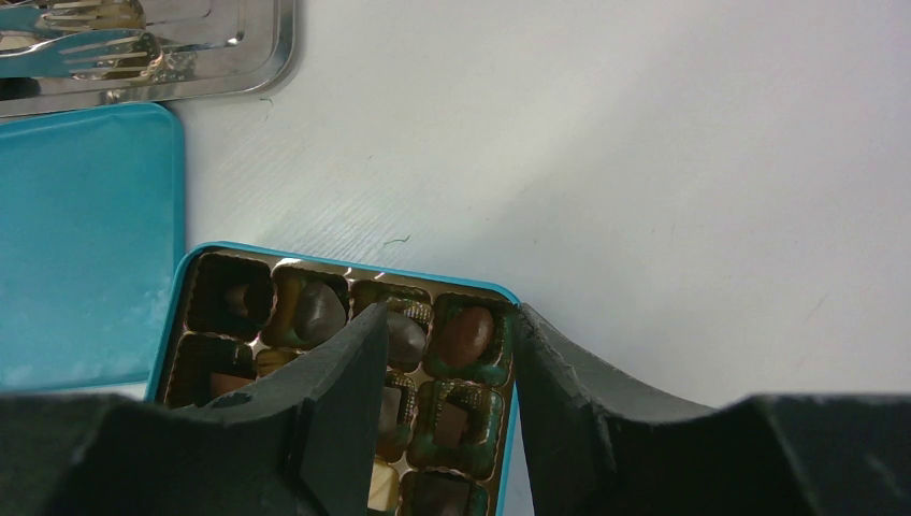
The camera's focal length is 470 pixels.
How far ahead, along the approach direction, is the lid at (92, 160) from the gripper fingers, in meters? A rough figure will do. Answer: about 0.17 meters
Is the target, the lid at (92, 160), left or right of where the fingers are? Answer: left
